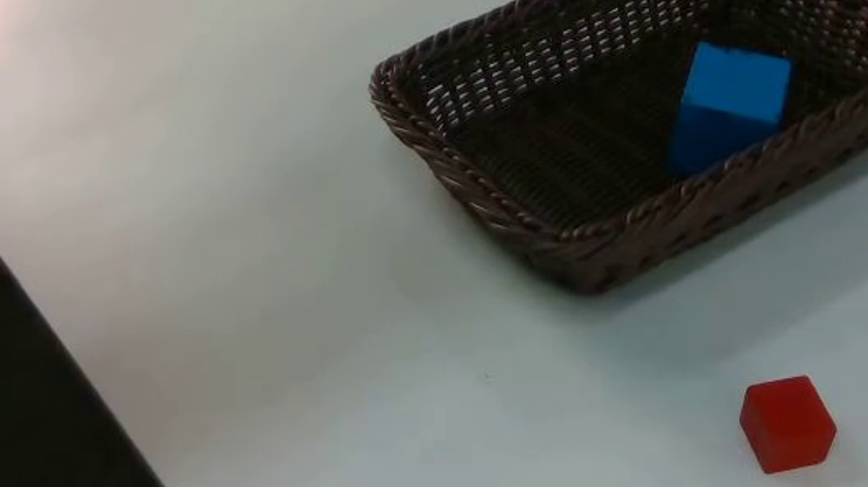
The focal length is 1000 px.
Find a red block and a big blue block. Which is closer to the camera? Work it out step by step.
Red block: at (786, 420), depth: about 43.4 cm
Big blue block: at (733, 96), depth: about 52.1 cm
Compare the depths: 43.4 < 52.1
Answer: red block
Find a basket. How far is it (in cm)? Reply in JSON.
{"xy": [536, 107], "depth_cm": 60.5}
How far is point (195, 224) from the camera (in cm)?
56.8
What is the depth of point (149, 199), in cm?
58.3
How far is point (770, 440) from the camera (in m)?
0.434
